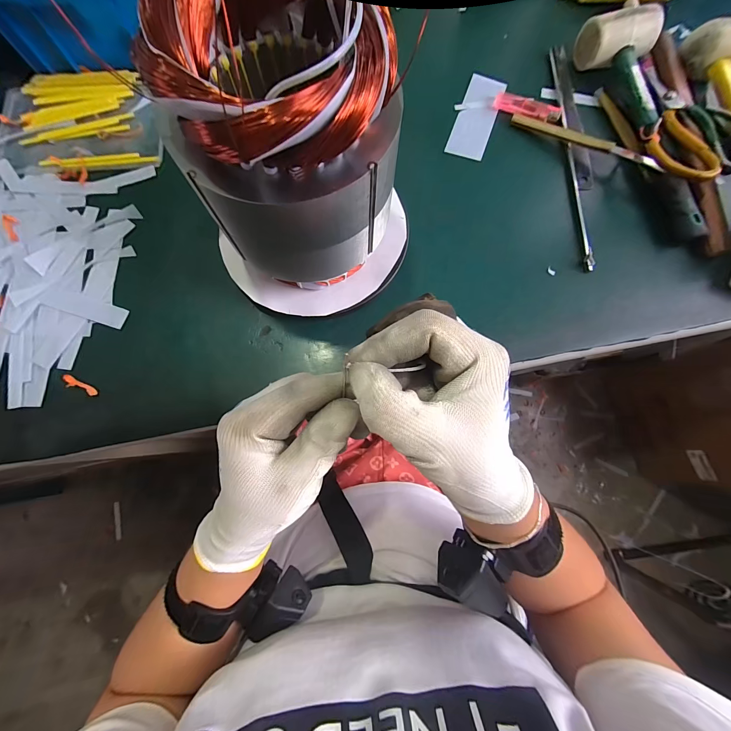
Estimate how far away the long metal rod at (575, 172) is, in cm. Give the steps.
Edge pixels: (559, 46), (593, 269)
Actual size: about 26.1 cm
Size in the image = sqrt((593 - 559)^2 + (269 - 46)^2) = 226 px
Focal length: about 320 px
Distance = focal length * actual size / size in the image = 320 * 26.1 / 226 = 37.0 cm
